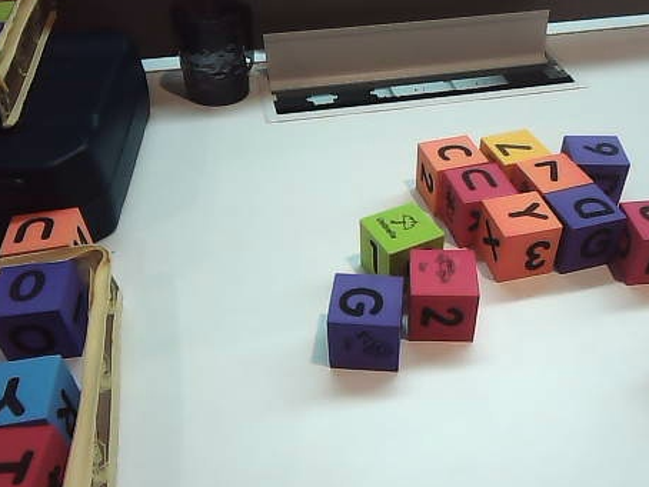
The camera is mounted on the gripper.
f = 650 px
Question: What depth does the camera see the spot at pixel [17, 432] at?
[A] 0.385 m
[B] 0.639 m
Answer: A

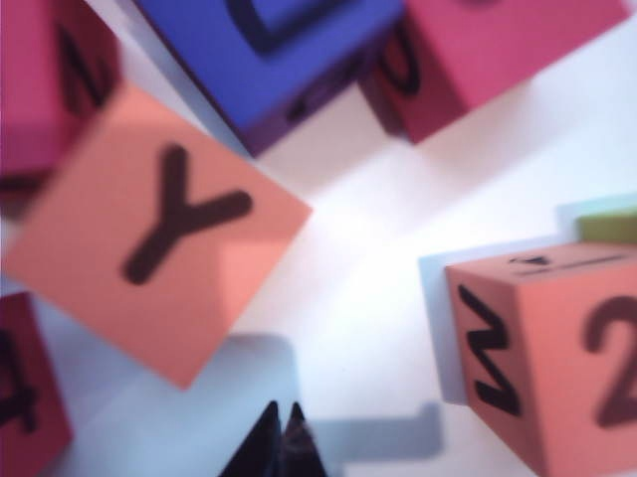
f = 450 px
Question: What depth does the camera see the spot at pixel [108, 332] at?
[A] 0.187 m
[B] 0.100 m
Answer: B

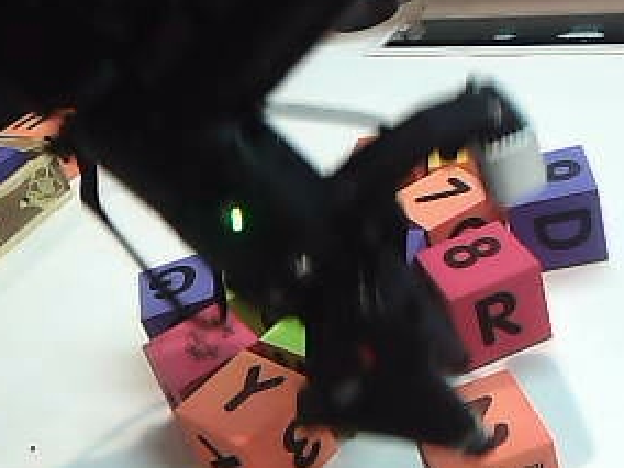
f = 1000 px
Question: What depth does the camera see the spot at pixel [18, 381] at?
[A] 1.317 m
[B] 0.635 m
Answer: B

